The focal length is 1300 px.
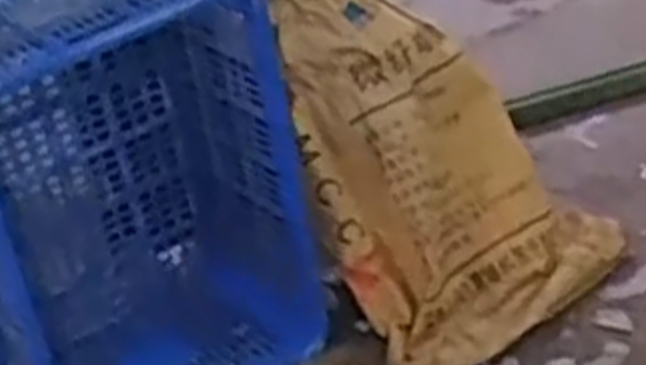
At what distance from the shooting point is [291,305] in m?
1.908

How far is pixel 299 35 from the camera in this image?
1768 millimetres

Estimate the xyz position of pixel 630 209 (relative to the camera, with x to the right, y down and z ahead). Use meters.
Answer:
(0.471, 0.042, 1.971)

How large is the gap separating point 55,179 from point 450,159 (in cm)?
56.3

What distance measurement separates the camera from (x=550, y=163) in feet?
6.898

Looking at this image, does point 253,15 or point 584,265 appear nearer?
point 253,15

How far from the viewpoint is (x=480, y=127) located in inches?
75.01

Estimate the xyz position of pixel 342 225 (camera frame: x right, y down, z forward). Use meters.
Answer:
(0.027, 0.061, 1.841)

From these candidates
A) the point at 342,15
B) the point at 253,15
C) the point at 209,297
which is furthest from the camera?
the point at 209,297

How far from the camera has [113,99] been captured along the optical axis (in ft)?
6.091

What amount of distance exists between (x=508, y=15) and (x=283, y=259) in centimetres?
104.9

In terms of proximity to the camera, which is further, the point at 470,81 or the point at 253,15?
the point at 470,81

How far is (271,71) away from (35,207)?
45.2cm

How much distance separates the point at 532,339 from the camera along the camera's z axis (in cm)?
184.5

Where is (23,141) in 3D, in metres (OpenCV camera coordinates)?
(-0.409, -0.056, 1.816)

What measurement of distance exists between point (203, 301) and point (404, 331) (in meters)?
0.334

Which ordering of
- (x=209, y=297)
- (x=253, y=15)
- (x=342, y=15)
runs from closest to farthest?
1. (x=253, y=15)
2. (x=342, y=15)
3. (x=209, y=297)

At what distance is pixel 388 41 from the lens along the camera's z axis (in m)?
1.815

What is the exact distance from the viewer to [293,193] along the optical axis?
5.964 feet

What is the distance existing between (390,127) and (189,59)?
0.954 ft

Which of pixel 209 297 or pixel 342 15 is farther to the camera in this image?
pixel 209 297

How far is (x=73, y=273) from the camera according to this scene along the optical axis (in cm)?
191.6

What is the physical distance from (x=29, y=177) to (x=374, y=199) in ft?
1.582
